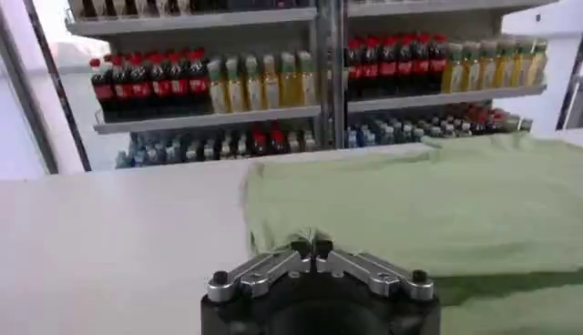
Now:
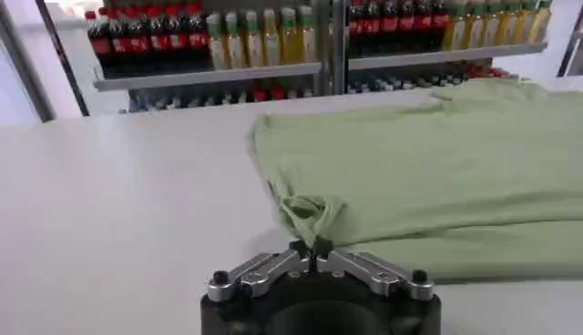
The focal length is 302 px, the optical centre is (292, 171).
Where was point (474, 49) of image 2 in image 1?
[473, 91]
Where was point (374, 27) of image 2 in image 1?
[373, 71]
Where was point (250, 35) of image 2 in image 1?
[250, 80]
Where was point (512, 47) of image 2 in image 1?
[511, 90]
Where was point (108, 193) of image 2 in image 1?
[71, 274]
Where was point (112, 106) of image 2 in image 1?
[112, 148]
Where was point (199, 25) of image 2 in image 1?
[199, 71]
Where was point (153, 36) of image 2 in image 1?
[155, 82]
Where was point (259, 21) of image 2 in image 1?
[259, 66]
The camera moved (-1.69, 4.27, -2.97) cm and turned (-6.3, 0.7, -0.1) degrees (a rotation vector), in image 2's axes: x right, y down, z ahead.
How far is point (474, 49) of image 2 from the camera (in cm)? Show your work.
In image 1: (473, 91)
Lens distortion: small
Without the rotation = (473, 91) rotated by (6.3, -0.7, 0.1) degrees = (475, 55)
Disparity in y = 55 - 49 = 6 px, too small to triangulate
Estimated depth ≈ 124.2 cm
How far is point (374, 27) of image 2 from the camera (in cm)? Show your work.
In image 1: (373, 71)
Lens distortion: small
Without the rotation = (373, 71) rotated by (6.3, -0.7, 0.1) degrees = (373, 33)
Disparity in y = 33 - 27 = 6 px, too small to triangulate
Estimated depth ≈ 118.9 cm
